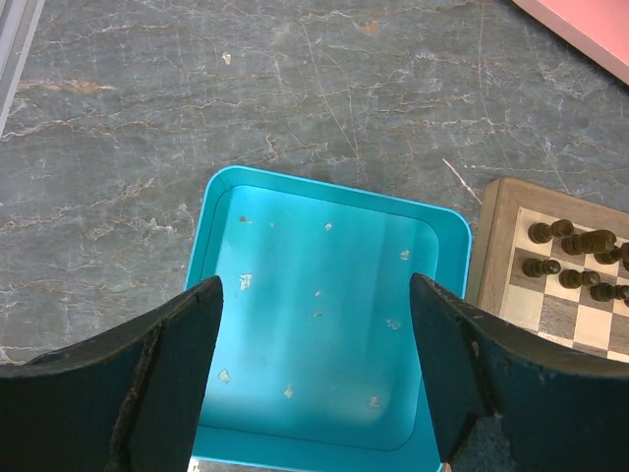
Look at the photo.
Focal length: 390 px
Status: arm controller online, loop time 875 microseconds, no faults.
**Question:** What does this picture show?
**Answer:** A gripper's two dark fingers are over an empty blue tray, with part of a chessboard holding dark pieces to the right.

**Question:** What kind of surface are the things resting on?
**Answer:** They are on a grey, stone-like surface with pale veins.

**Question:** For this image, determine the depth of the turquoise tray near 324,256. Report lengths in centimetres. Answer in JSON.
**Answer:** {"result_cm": 30.5}

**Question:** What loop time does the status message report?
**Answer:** The reported loop time is 875 microseconds.

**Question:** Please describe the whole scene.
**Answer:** A bright blue tray with nothing but some small marks or reflections in it sits on a grey veined surface, with two black gripper fingers reaching in from the bottom. On the right is part of a wooden-edged chessboard with several dark pieces standing on it. A pink edge shows in the top right corner, and a pale strip runs along the top left.

